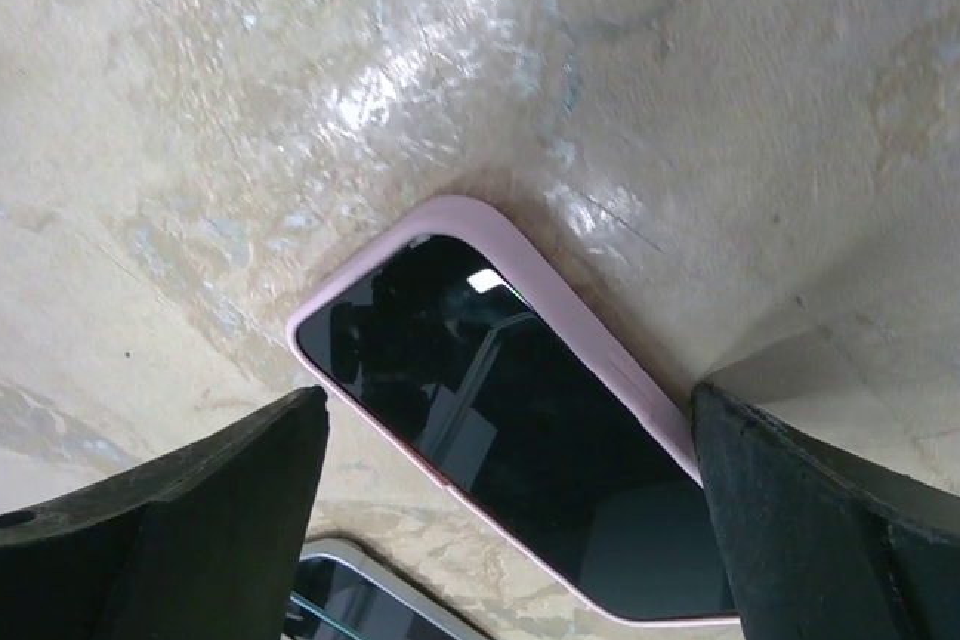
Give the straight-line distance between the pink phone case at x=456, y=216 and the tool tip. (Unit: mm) 52 mm
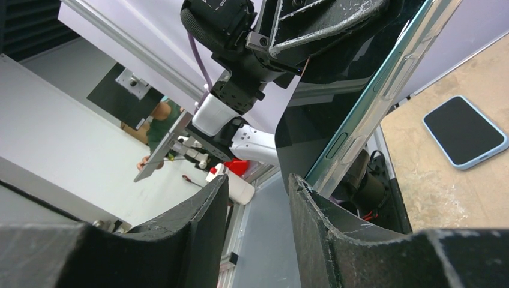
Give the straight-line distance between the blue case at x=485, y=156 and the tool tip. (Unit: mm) 396 mm
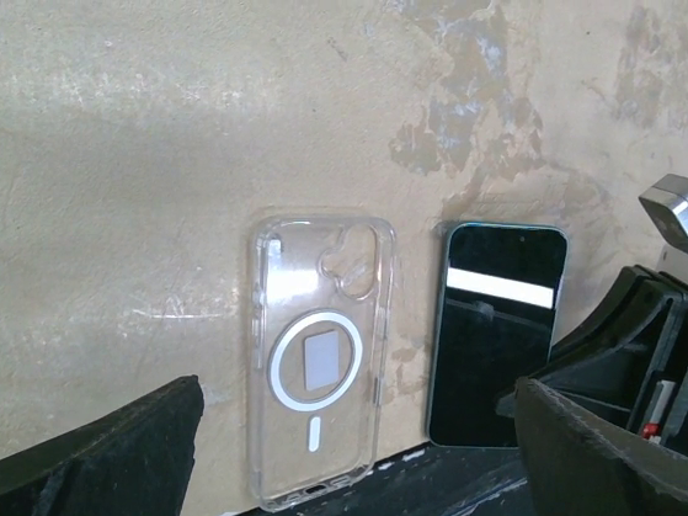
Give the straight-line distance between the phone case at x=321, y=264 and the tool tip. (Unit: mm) 124 mm
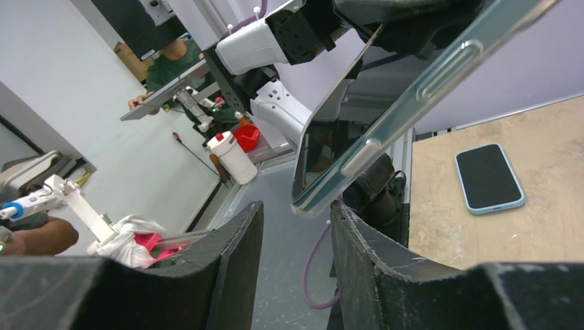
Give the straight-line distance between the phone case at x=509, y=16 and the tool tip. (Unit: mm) 113 mm
